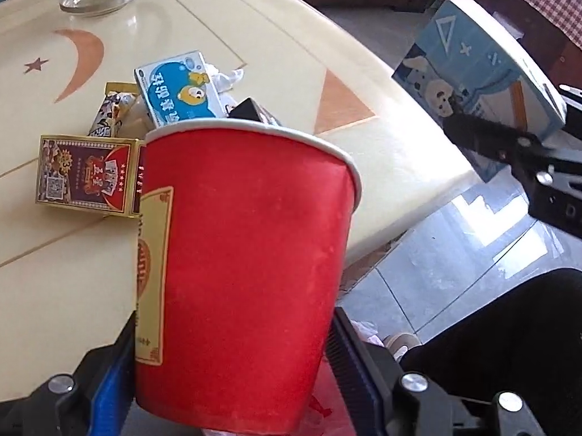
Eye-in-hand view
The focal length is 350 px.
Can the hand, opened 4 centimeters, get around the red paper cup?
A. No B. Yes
A
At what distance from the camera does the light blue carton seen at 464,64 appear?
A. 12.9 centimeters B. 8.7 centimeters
A
